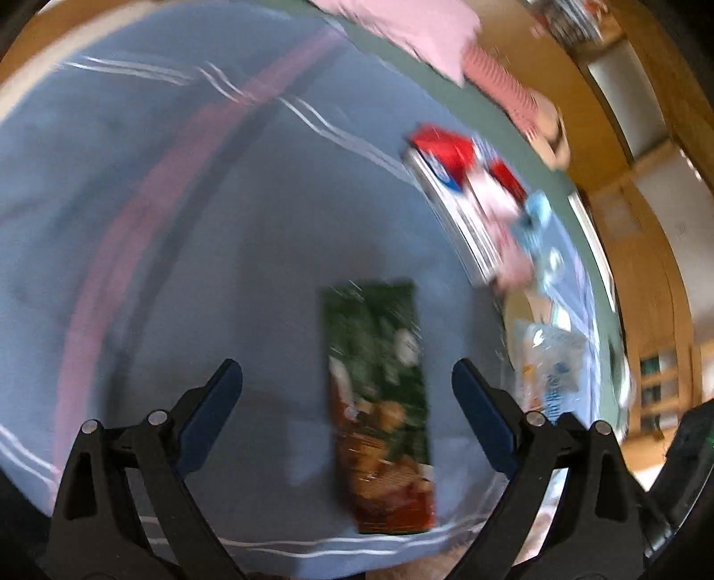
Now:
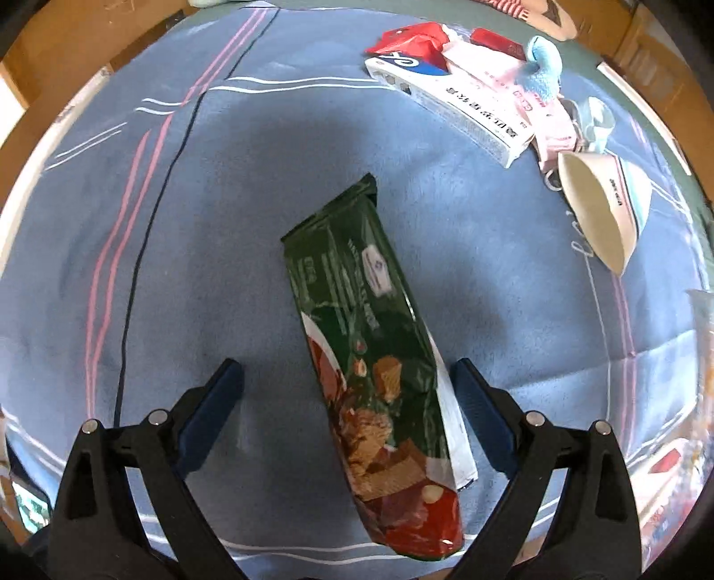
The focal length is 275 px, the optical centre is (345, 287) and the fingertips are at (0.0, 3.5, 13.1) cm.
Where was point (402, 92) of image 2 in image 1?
[423, 192]
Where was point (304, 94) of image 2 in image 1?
[356, 158]
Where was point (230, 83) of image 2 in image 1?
[296, 104]
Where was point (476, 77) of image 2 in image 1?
[480, 204]
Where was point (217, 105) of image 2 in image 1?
[280, 123]
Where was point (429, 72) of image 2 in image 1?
[449, 184]
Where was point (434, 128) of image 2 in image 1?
[436, 235]
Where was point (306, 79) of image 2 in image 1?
[358, 139]
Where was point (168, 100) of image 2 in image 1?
[232, 81]
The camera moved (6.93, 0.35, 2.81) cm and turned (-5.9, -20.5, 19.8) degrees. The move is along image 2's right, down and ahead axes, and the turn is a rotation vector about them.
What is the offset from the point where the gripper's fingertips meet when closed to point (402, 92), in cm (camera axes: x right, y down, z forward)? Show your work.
Match in image 1: (423, 192)
Lens distortion: noticeable, but triangulation still works here
Without the rotation = (423, 192) rotated by (5.9, 20.5, -19.8) degrees = (498, 95)
Shift in x = 498 - 402 = 96 px
Pixels from centre = 498 - 345 = 153 px
Depth = (focal length × move right - pixels from centre × move ahead) / shift = (275 × 6.93 - 153 × 2.81) / 96 = (1905.75 - 429.93) / 96 = 1475.82 / 96 = 15.4 cm
Right of the camera ≈ 4.0 cm
Down from the camera ≈ -13.6 cm
From the fingertips = (right, down, depth) - fingertips = (4.0, -13.6, 15.4) - (0.0, 3.5, 13.1) = (4.0, -17.1, 2.3) cm
Is that point where the fingertips would close? no
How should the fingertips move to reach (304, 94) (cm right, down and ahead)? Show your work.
Match in image 1: (356, 158)
Lens distortion: noticeable, but triangulation still works here
Without the rotation = (356, 158) rotated by (5.9, 20.5, -19.8) degrees = (405, 100)
Shift in x = 405 - 304 = 101 px
Pixels from centre = 405 - 345 = 60 px
Depth = (focal length × move right - pixels from centre × move ahead) / shift = (275 × 6.93 - 60 × 2.81) / 101 = (1905.75 - 168.6) / 101 = 1737.15 / 101 = 17.2 cm
Right of the camera ≈ -3.2 cm
Down from the camera ≈ -14.8 cm
From the fingertips = (right, down, depth) - fingertips = (-3.2, -14.8, 17.2) - (0.0, 3.5, 13.1) = (-3.2, -18.3, 4.1) cm
Is that point where the fingertips would close? no
